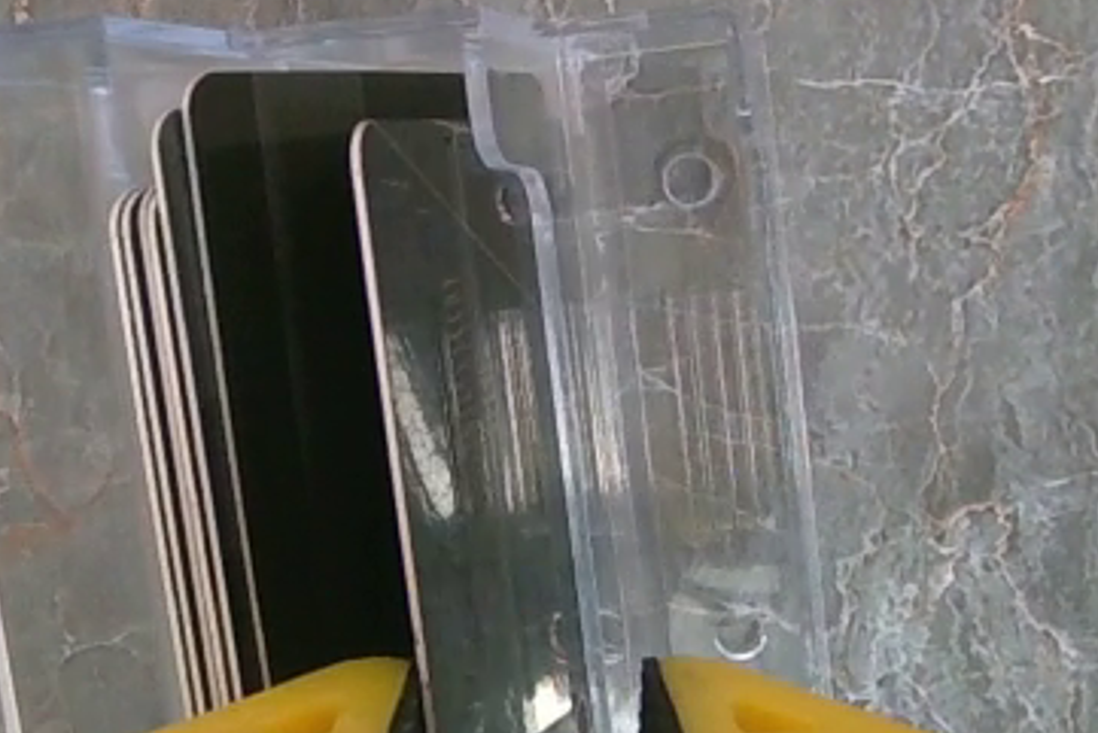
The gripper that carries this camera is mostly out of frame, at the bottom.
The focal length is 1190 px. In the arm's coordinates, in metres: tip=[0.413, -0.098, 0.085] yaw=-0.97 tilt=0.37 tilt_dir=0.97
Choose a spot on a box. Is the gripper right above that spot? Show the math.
Box: at (676, 302)
Going straight down, the gripper lands at: (540, 700)
Gap right in the picture ≈ 0.009 m
Gap up in the picture ≈ 0.023 m
Picture right, in the arm's axes = (cos(yaw), sin(yaw)) = (cos(-0.97), sin(-0.97)) = (0.565, -0.825)
Picture up, in the arm's axes = (-sin(yaw), cos(yaw)) = (0.825, 0.565)
Move = gap right × picture right + gap up × picture up = 0.009 × (0.565, -0.825) + 0.023 × (0.825, 0.565) = (0.024, 0.006) m
Goal = tip + move = (0.413, -0.098) + (0.024, 0.006) = (0.437, -0.092) m
Distance to move = √(0.024² + 0.006²) = 0.025 m
Lined up (within 0.02 m)? 0.025 ≥ 0.02, so no
